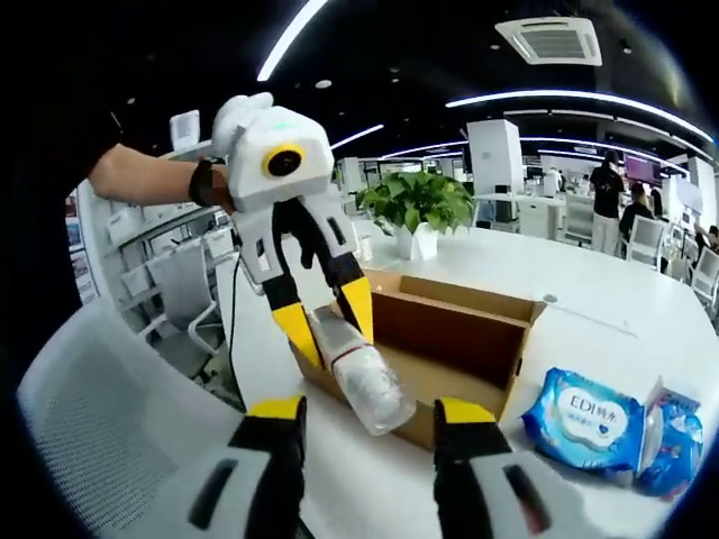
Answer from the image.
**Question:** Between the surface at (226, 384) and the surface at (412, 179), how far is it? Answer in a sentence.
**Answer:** As the crow flies, the surface at (412, 179) to the surface at (226, 384) is 134.4cm.

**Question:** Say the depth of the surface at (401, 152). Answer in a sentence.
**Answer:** The range from the camera to the surface at (401, 152) is 556.0cm.

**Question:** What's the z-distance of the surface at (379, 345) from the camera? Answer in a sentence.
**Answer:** The estimated depth of the surface at (379, 345) from the camera is 39.7cm.

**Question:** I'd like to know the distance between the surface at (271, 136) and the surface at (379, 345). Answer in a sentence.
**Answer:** The surface at (271, 136) and the surface at (379, 345) are 35.0cm apart.

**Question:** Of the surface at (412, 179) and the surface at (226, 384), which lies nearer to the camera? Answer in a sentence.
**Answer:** Between the surface at (412, 179) and the surface at (226, 384), the lens is nearest to the surface at (412, 179).

